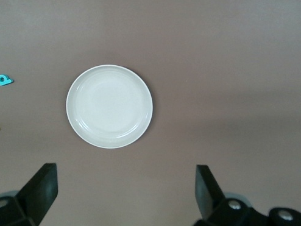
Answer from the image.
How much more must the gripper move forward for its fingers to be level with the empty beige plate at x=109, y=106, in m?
About 0.395 m along the axis.
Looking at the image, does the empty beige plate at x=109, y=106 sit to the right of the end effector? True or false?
false
